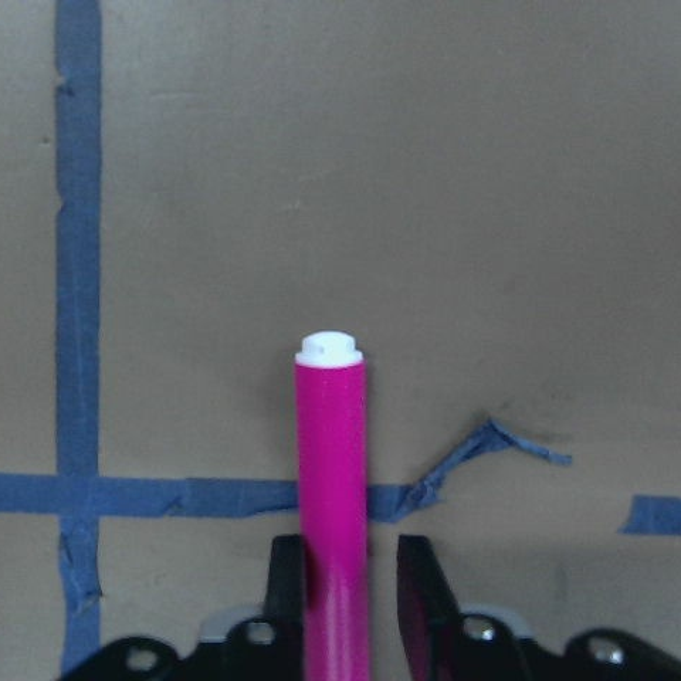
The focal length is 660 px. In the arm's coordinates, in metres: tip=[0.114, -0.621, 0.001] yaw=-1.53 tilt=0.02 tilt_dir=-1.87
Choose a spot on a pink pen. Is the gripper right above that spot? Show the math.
Pink pen: pixel (329, 362)
Spot straight below the gripper: (351, 583)
Gap right in the picture ≈ -0.005 m
Gap up in the picture ≈ 0.055 m
Picture right, in the arm's axes = (cos(yaw), sin(yaw)) = (cos(-1.53), sin(-1.53)) = (0.041, -0.999)
Picture up, in the arm's axes = (-sin(yaw), cos(yaw)) = (0.999, 0.041)
Move = gap right × picture right + gap up × picture up = -0.005 × (0.041, -0.999) + 0.055 × (0.999, 0.041) = (0.055, 0.007) m
Target = tip + move = (0.114, -0.621) + (0.055, 0.007) = (0.169, -0.614) m
Distance to move = √(0.055² + 0.007²) = 0.055 m
Lined up (within 0.02 m)? 0.055 ≥ 0.02, so no
